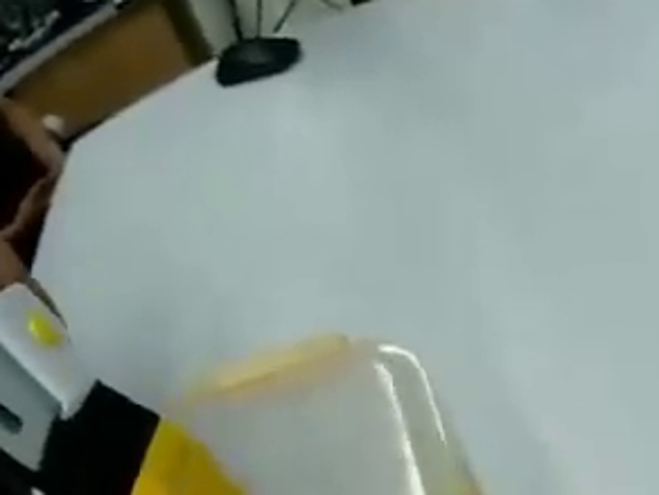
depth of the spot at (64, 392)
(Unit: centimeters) About 8.5 cm.
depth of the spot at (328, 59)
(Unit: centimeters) Roughly 47.1 cm from the viewpoint.
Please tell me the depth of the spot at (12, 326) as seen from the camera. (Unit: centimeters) 8.3 cm.
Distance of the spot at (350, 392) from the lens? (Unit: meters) That's 0.223 m.
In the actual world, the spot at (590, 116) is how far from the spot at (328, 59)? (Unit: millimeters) About 268 mm, straight-line.
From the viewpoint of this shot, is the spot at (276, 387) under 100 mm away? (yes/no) No
